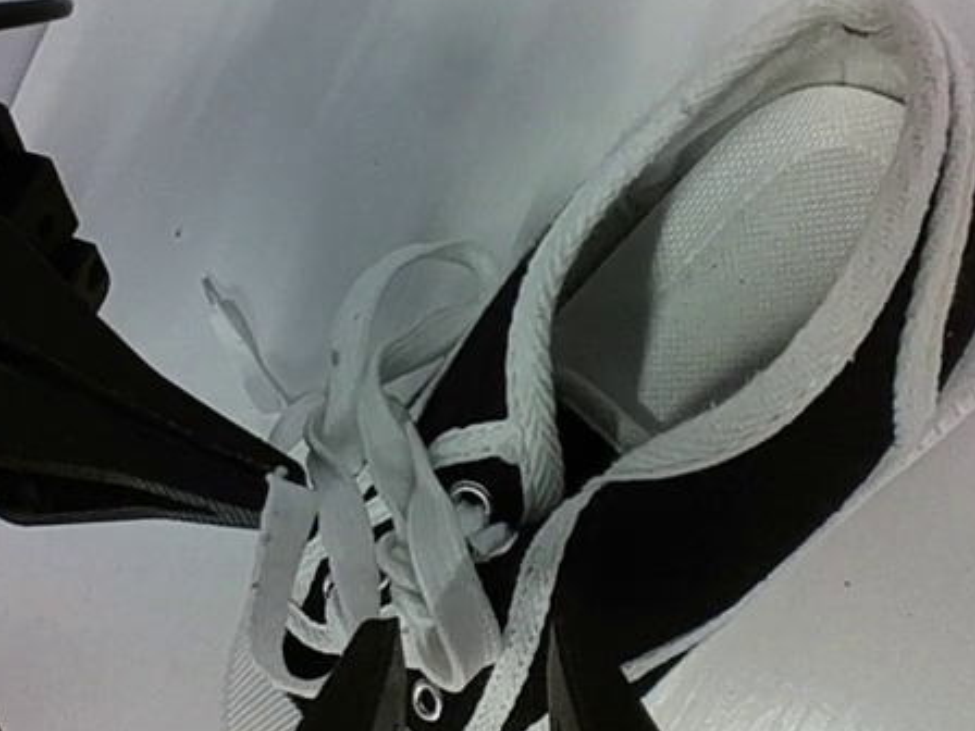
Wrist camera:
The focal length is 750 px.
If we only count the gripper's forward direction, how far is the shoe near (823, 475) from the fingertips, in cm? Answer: 1.0
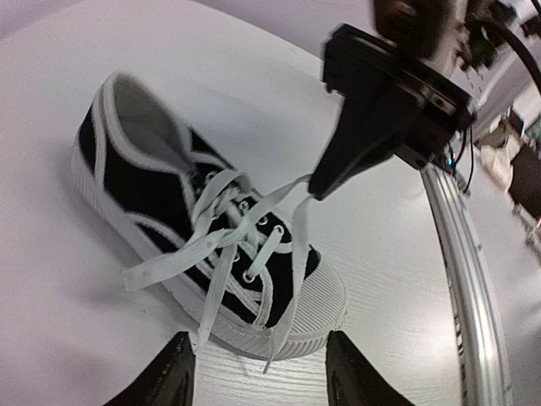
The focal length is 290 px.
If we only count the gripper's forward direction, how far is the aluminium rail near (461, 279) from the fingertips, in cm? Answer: 18.2
